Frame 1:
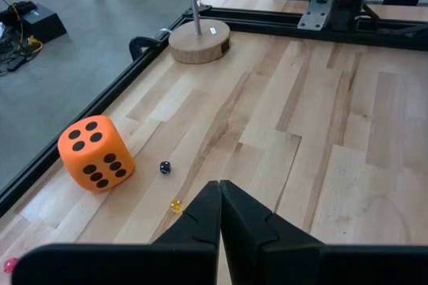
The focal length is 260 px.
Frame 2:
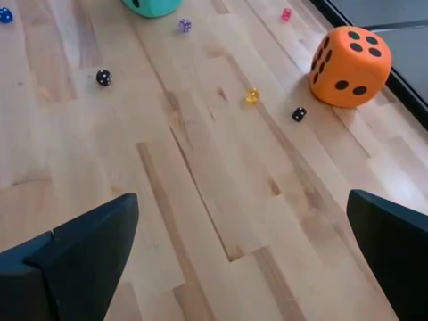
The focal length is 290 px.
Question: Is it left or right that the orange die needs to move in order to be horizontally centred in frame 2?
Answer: Left.

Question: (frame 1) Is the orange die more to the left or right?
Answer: Left.

